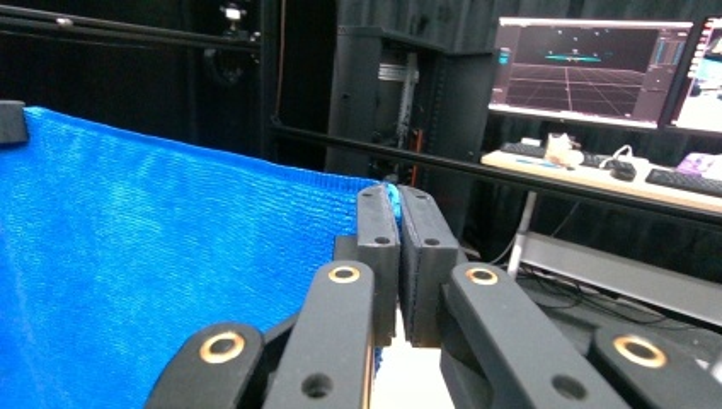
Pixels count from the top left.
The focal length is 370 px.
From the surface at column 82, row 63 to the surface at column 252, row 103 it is 0.60 m.
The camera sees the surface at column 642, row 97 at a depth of 1.29 m.
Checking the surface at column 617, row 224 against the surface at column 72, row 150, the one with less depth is the surface at column 72, row 150.
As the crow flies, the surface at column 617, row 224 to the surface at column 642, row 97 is 0.67 m.
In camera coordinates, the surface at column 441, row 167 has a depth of 1.16 m.
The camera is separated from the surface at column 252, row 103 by 1.54 m.
